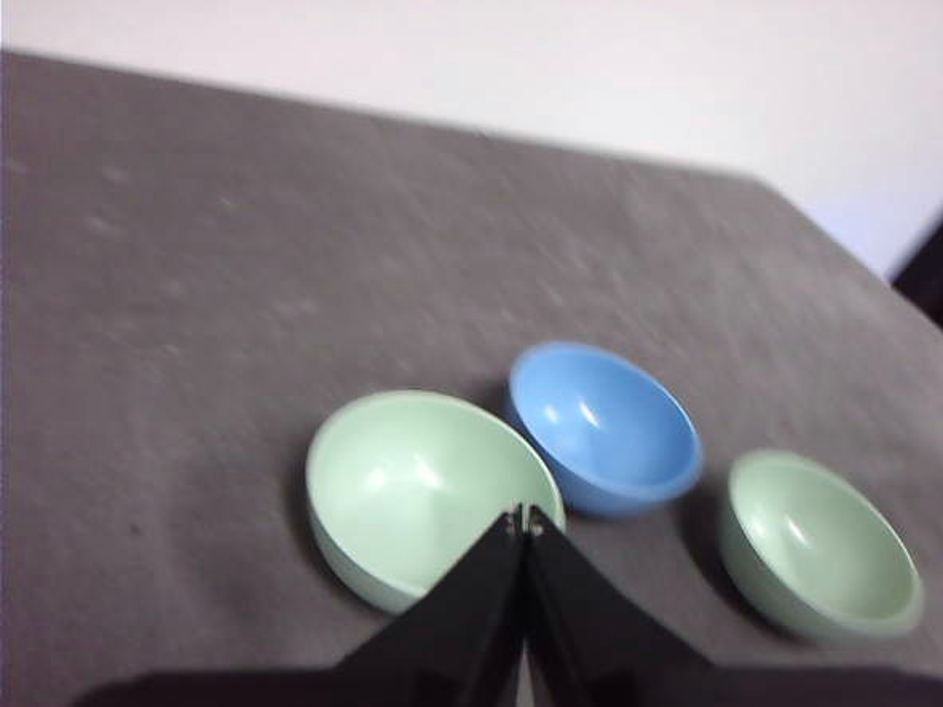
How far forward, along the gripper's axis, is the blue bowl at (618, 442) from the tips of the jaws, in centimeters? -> It's 36.4 centimeters.
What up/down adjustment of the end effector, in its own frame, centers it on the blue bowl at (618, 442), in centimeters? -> Shift 15.3 centimeters down.
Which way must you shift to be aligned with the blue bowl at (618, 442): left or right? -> Looks like right.
